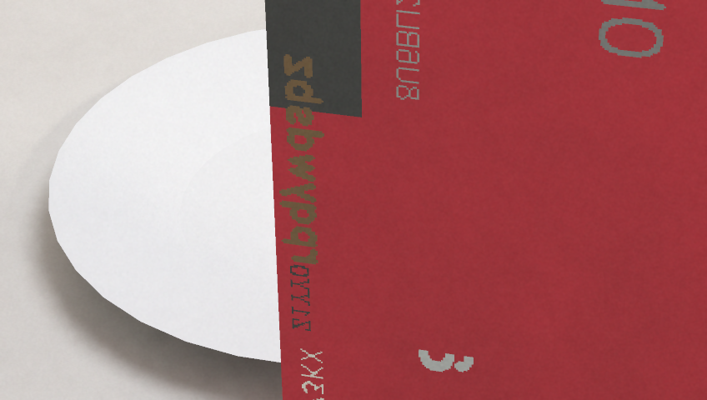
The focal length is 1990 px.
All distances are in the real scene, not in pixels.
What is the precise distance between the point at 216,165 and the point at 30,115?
7.8 centimetres

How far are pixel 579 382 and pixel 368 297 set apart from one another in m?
0.045

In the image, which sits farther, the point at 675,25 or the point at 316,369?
the point at 316,369

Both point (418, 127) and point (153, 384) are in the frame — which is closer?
point (418, 127)

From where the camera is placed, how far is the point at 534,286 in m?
0.380

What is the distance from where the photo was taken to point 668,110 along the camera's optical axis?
35.0 centimetres

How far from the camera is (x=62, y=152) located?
2.137ft

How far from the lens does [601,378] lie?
39.0 centimetres

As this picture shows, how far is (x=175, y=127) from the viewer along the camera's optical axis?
0.675 m

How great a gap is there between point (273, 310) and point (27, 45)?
19.3cm

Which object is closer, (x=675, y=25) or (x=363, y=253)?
(x=675, y=25)

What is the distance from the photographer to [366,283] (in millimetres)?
390

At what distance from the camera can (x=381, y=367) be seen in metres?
0.401

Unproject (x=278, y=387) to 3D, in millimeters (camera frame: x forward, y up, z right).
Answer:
(582, -55, -22)

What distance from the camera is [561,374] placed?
39.1cm

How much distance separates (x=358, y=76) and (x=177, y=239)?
279 millimetres

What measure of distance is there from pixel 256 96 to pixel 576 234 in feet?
1.093

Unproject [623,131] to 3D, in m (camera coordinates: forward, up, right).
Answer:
(0.355, 0.012, 0.048)

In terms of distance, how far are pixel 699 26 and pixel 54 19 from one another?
0.451 m

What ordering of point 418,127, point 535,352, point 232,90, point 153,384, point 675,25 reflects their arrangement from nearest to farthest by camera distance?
point 675,25 < point 418,127 < point 535,352 < point 153,384 < point 232,90

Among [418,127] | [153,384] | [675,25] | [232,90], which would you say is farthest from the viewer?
[232,90]

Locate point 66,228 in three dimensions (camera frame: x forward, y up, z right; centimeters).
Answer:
(61.8, -0.9, -8.9)

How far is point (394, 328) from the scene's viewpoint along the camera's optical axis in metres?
0.395
